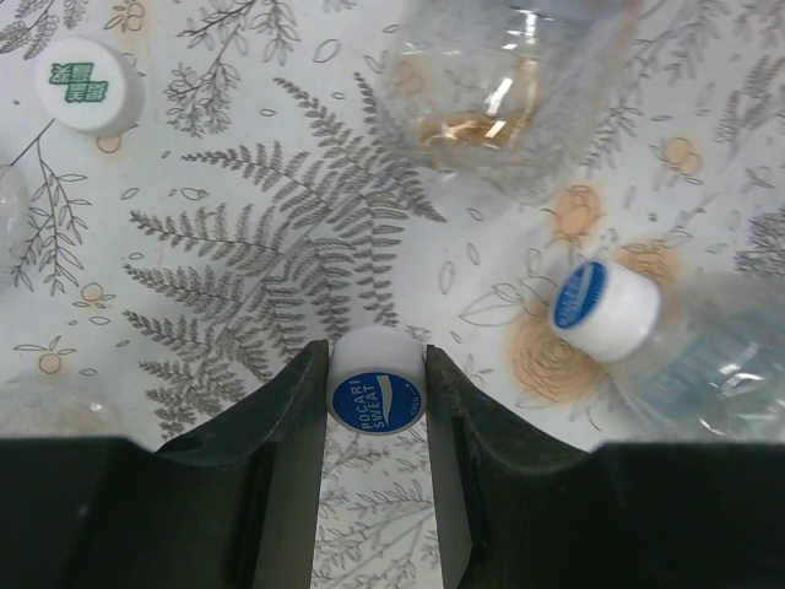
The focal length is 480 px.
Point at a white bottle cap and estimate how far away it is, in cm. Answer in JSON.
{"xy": [377, 398], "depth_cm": 13.2}
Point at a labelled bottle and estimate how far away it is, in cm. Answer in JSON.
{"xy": [693, 350], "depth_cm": 14.3}
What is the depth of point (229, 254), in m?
0.18
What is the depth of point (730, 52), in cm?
17.5
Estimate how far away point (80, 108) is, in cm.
15.6
